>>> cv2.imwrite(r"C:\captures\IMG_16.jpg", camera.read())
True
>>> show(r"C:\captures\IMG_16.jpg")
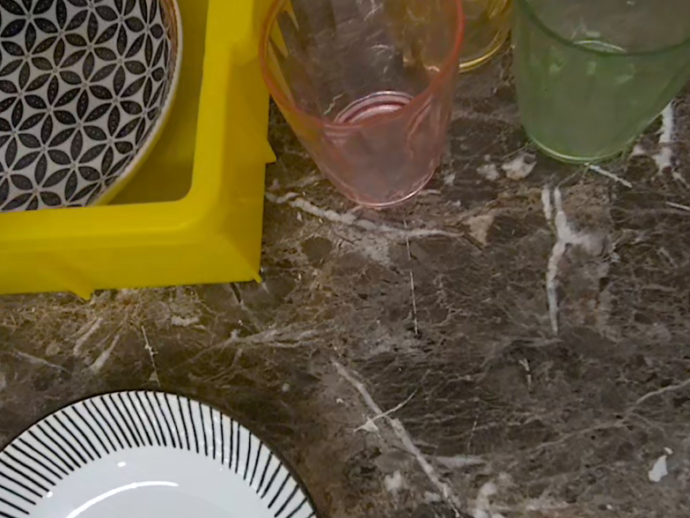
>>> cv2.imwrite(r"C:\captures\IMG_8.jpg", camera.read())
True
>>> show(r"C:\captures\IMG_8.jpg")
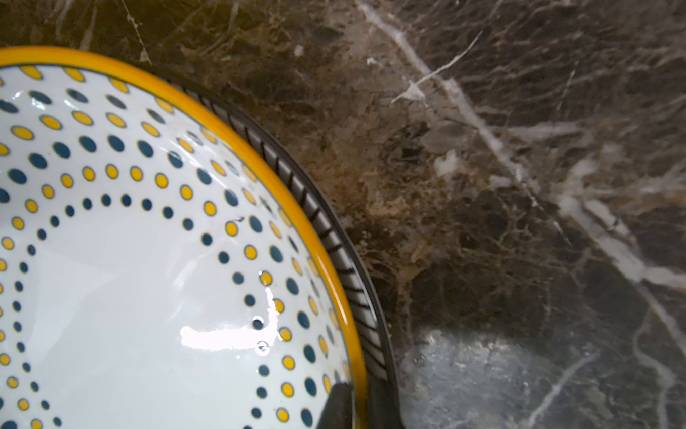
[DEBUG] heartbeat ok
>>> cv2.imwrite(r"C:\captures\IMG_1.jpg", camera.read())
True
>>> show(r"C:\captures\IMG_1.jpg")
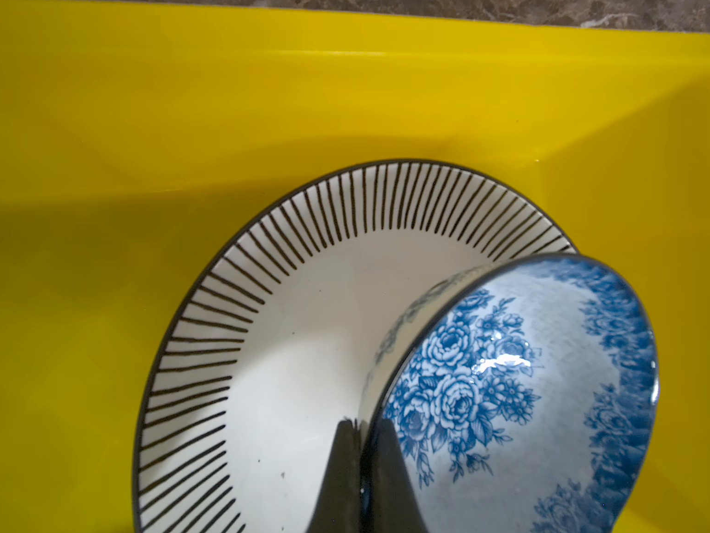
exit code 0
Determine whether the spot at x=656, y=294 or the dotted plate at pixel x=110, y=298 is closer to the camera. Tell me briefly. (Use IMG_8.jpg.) The spot at x=656, y=294 is closer.
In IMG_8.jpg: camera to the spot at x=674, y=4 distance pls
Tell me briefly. Depth: 0.090 m.
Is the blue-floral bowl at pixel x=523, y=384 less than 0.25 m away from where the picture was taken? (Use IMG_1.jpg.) yep
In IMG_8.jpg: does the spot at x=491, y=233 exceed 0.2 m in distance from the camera nope
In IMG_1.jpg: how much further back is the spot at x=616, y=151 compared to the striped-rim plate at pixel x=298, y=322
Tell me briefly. Around 0.023 m, I think.
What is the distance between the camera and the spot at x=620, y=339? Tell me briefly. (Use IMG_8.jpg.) The depth is 0.109 m.
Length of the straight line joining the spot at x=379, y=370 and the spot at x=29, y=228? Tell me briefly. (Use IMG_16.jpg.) My estimate is 0.166 m.
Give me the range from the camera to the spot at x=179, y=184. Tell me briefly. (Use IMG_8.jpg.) Estimated at 0.129 m.
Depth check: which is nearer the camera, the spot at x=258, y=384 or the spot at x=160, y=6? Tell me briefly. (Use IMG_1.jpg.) The spot at x=160, y=6, I think.
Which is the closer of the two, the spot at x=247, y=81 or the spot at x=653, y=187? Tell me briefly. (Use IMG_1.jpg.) the spot at x=247, y=81
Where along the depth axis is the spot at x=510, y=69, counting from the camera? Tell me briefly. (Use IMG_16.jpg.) It's 0.334 m away.
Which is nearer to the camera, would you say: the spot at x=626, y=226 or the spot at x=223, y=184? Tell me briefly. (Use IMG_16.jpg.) The spot at x=223, y=184 sits closer.
